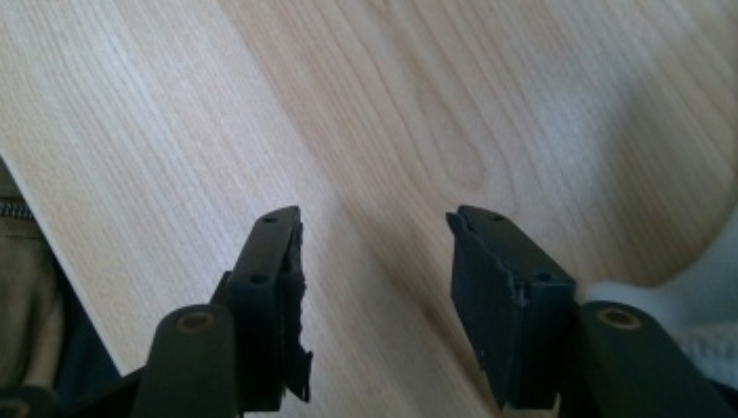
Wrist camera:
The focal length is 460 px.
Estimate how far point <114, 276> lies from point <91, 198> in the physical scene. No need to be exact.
1 inch.
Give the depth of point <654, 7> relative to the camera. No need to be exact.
5 inches.
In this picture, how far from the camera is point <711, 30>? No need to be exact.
5 inches.
